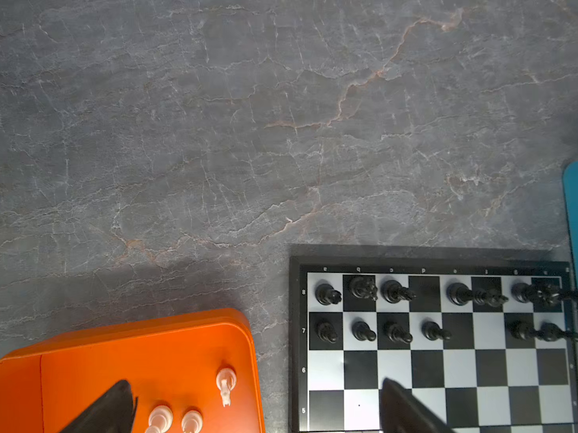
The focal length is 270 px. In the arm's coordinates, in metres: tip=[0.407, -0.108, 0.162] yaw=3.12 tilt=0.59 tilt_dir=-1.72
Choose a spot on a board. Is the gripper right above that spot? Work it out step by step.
Board: pixel (496, 383)
Spot straight below the gripper: (244, 333)
Error right in the picture: about 0.236 m
Error up in the picture: about -0.056 m
Picture right, in the arm's axes = (cos(yaw), sin(yaw)) = (cos(3.12), sin(3.12)) = (-1.000, 0.022)
Picture up, in the arm's axes = (-sin(yaw), cos(yaw)) = (-0.022, -1.000)
Move = error right * picture right + error up * picture up = 0.236 * (-1.000, 0.022) + (-0.056) * (-0.022, -1.000) = (-0.235, 0.061) m
Target = tip + move = (0.407, -0.108) + (-0.235, 0.061) = (0.172, -0.047) m
Distance to move = sqrt((-0.235)^2 + 0.061^2) = 0.243 m
Lined up (within 0.02 m)? 0.243 >= 0.02, so no
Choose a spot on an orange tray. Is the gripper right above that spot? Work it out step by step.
Orange tray: pixel (169, 354)
Spot straight below the gripper: (244, 333)
Error right in the picture: about -0.064 m
Error up in the picture: about -0.027 m
Picture right, in the arm's axes = (cos(yaw), sin(yaw)) = (cos(3.12), sin(3.12)) = (-1.000, 0.022)
Picture up, in the arm's axes = (-sin(yaw), cos(yaw)) = (-0.022, -1.000)
Move = error right * picture right + error up * picture up = -0.064 * (-1.000, 0.022) + (-0.027) * (-0.022, -1.000) = (0.065, 0.026) m
Target = tip + move = (0.407, -0.108) + (0.065, 0.026) = (0.472, -0.082) m
Distance to move = sqrt(0.065^2 + 0.026^2) = 0.070 m
Lined up (within 0.02 m)? 0.070 >= 0.02, so no
